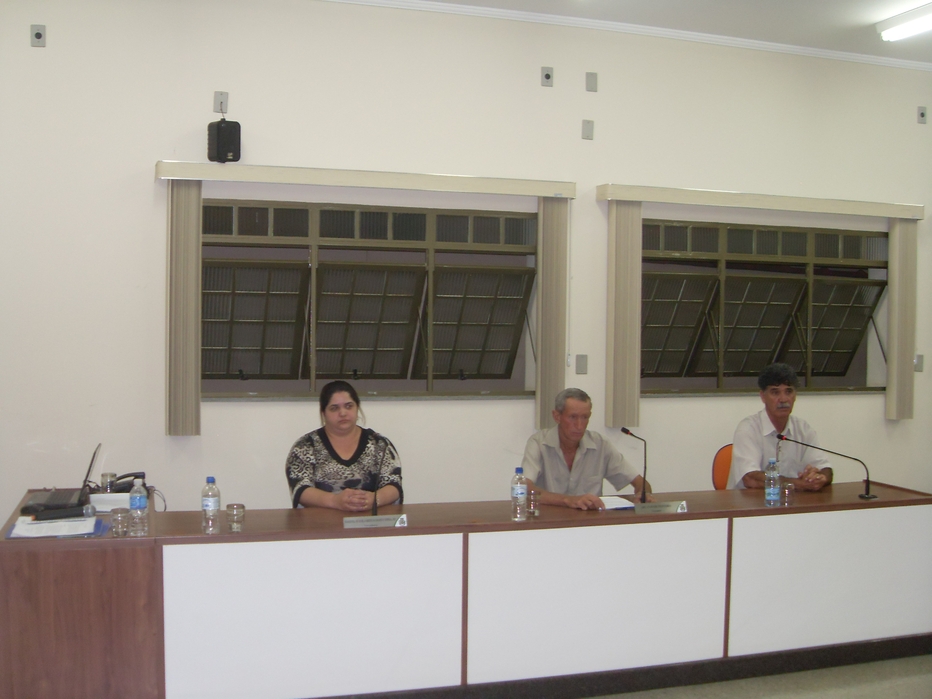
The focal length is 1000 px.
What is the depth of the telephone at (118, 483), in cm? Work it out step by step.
Edges: (100, 485), (144, 484)
Actual size across the line of sight ≈ 19.2 cm
Apparent size = √((144 − 100)² + (485 − 484)²) = 44 px
Depth = focal length × actual size ÷ apparent size = 1000 × 19.2 ÷ 44 = 436.4 cm
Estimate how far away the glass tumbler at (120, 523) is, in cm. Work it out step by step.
Edges: (120, 507), (120, 536)
Actual size across the line of sight ≈ 10.5 cm
Apparent size = 536 − 507 = 29 px
Depth = focal length × actual size ÷ apparent size = 1000 × 10.5 ÷ 29 = 362.1 cm
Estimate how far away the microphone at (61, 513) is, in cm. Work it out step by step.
Edges: (35, 514), (95, 509)
Actual size across the line of sight ≈ 22.3 cm
Apparent size = √((95 − 35)² + (514 − 509)²) = 60 px
Depth = focal length × actual size ÷ apparent size = 1000 × 22.3 ÷ 60 = 371.7 cm
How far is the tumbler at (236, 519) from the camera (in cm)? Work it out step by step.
Edges: (235, 503), (235, 532)
Actual size across the line of sight ≈ 10.7 cm
Apparent size = 532 − 503 = 29 px
Depth = focal length × actual size ÷ apparent size = 1000 × 10.7 ÷ 29 = 369.0 cm
